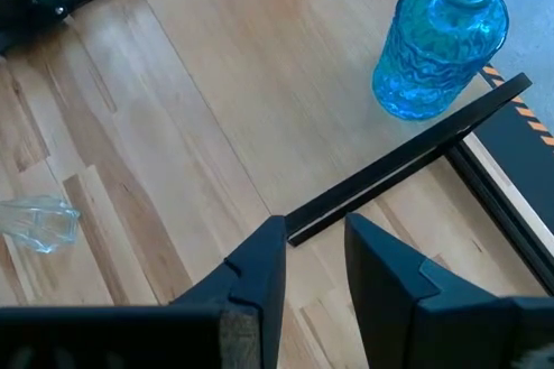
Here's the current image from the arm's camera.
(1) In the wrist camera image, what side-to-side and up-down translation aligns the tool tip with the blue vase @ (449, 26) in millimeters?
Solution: Right: 78 mm, up: 59 mm
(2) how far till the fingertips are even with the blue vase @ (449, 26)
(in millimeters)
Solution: About 110 mm
